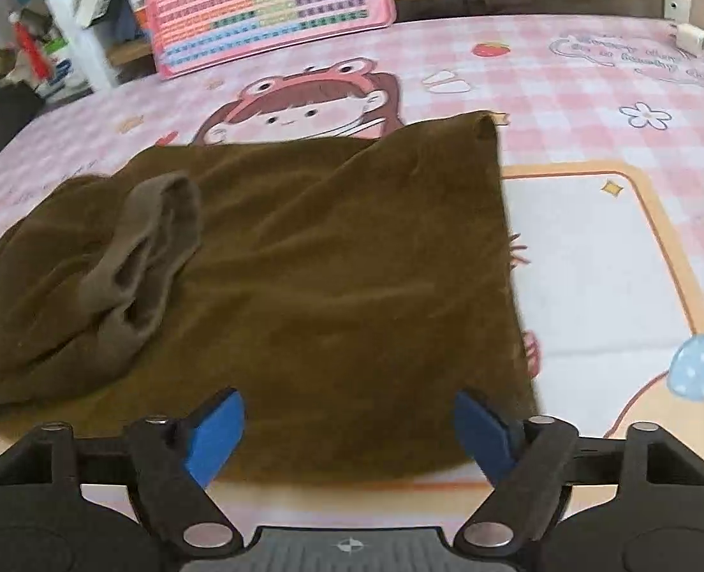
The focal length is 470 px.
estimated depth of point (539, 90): 34.7 centimeters.
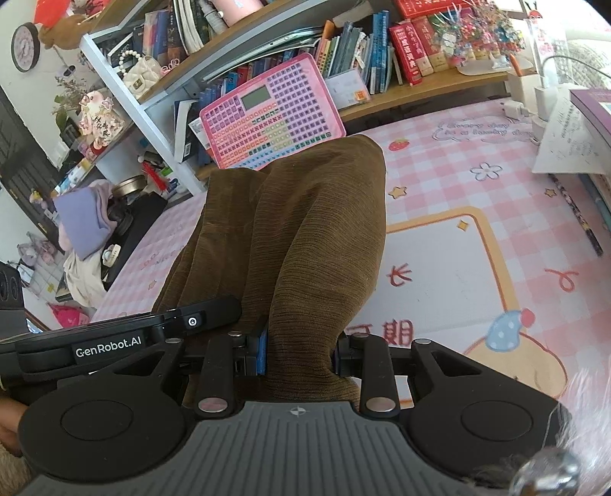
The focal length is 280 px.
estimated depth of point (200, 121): 63.1 centimeters.
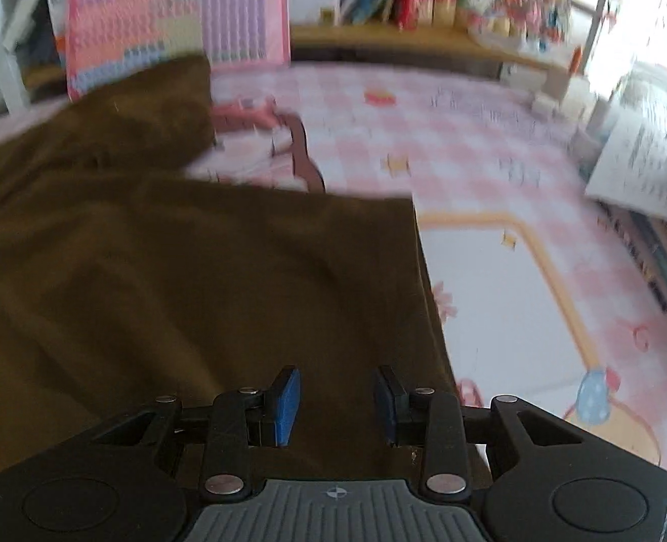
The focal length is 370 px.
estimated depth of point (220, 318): 16.5 centimeters.
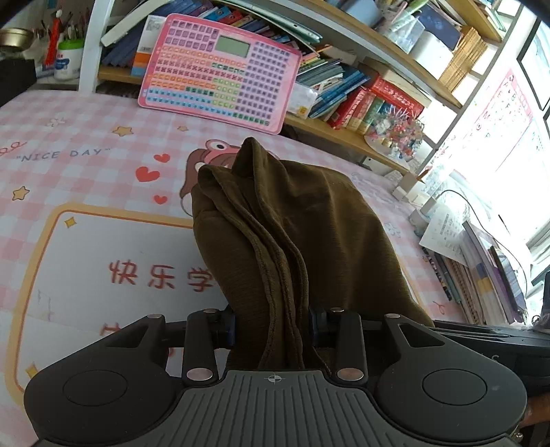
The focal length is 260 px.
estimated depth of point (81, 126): 29.8 centimeters.
